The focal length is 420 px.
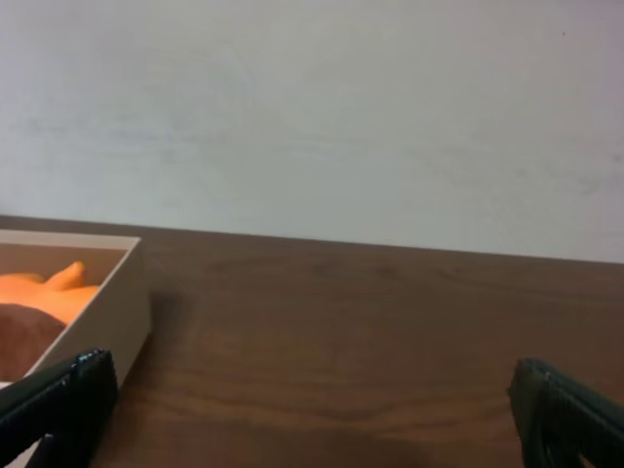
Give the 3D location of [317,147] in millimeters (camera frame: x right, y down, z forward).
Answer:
(8, -121, 592)

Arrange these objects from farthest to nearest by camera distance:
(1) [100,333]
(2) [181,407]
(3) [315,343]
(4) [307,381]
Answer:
(3) [315,343]
(4) [307,381]
(2) [181,407]
(1) [100,333]

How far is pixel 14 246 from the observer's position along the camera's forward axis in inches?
15.50

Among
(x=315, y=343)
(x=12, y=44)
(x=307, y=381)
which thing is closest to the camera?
(x=307, y=381)

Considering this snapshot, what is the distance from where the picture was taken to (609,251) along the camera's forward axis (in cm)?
63.0

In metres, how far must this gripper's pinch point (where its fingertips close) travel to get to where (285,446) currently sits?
0.255

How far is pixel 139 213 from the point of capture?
0.649 meters

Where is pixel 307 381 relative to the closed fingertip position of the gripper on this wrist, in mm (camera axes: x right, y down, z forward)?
(-3, 97, 283)

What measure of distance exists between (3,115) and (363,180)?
20.73 inches

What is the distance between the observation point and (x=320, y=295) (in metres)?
0.509

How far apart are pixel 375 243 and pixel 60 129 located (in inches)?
19.31

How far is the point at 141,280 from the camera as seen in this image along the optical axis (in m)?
0.398

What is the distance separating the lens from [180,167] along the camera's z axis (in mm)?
614

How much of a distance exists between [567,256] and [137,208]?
0.661m

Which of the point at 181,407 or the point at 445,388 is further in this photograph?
the point at 445,388

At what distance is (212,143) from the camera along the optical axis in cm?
59.7

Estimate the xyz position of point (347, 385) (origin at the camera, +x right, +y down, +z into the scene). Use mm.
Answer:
(32, 135, 377)

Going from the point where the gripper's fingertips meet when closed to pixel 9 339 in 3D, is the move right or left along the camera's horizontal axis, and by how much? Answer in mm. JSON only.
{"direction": "left", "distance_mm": 202}

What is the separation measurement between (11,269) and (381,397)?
1.215 feet

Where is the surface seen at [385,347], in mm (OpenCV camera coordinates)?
(74, 115, 427)

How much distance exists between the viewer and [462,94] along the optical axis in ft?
1.812

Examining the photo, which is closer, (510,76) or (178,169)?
(510,76)

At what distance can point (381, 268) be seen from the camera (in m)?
0.580

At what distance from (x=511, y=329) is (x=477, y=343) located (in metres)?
0.056

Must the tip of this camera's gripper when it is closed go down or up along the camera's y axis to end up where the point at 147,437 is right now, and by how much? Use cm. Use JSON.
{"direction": "down", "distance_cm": 11.9}

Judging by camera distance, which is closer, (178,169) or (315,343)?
(315,343)

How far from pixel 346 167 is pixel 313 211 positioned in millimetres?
83
